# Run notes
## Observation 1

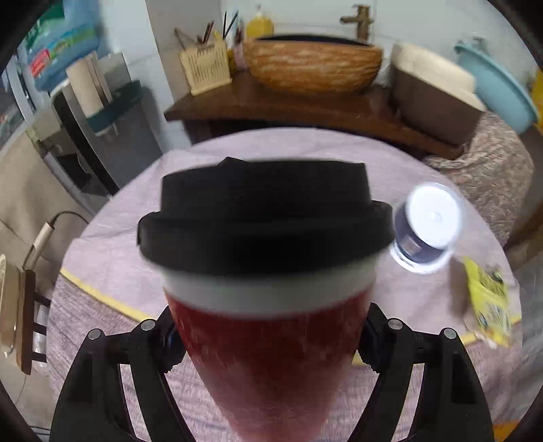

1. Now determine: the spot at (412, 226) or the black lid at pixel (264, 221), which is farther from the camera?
the spot at (412, 226)
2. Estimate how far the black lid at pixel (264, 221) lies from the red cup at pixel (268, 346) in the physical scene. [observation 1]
around 34 millimeters
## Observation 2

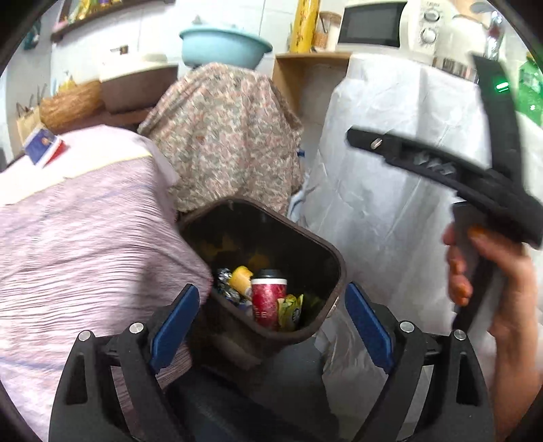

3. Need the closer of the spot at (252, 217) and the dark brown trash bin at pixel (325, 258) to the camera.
the dark brown trash bin at pixel (325, 258)
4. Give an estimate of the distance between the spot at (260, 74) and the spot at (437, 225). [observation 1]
around 477 millimeters
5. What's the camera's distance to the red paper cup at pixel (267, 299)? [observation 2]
around 415 millimeters
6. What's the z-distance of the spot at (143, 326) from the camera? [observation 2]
around 66 millimeters
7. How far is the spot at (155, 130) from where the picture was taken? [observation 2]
around 498 millimeters
